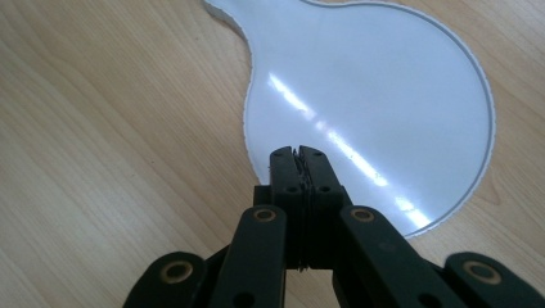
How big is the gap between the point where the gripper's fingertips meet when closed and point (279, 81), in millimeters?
103

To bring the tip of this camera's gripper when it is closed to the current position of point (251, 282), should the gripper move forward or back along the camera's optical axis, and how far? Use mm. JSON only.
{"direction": "back", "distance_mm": 62}

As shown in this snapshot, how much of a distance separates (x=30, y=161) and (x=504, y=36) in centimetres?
37.4

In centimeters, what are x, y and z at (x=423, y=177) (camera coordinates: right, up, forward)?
(10.2, -1.6, 18.8)

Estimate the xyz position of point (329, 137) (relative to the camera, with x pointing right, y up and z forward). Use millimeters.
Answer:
(40, 11, 194)

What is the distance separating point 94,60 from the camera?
22.2 centimetres

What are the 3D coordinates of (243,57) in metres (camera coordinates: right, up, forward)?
(-0.022, 0.074, 0.214)

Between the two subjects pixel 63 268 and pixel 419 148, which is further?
pixel 63 268

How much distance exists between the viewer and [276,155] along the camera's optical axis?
4.77 inches

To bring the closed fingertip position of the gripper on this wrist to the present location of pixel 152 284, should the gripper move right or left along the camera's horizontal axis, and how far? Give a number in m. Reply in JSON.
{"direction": "left", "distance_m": 0.031}

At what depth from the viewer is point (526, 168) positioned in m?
0.195

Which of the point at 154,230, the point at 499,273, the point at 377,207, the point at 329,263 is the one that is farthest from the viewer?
the point at 154,230

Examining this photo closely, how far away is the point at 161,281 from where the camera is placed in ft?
0.171

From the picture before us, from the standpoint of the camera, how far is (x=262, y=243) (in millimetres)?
62

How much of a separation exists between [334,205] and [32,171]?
0.822 feet

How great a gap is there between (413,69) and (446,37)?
0.032 meters

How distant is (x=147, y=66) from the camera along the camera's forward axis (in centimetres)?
21.8

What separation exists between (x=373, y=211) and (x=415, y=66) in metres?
0.160

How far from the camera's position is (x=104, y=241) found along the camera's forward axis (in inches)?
8.37

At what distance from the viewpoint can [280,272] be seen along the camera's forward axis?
53 mm

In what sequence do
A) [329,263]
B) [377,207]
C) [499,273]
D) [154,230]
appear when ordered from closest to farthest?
[499,273], [329,263], [377,207], [154,230]

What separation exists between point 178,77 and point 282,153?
0.133m

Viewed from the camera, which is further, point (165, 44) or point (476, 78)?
point (165, 44)

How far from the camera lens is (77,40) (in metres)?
0.224

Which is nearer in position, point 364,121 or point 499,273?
point 499,273

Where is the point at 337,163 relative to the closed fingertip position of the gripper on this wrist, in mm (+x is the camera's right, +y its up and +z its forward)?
(36, 0, 79)
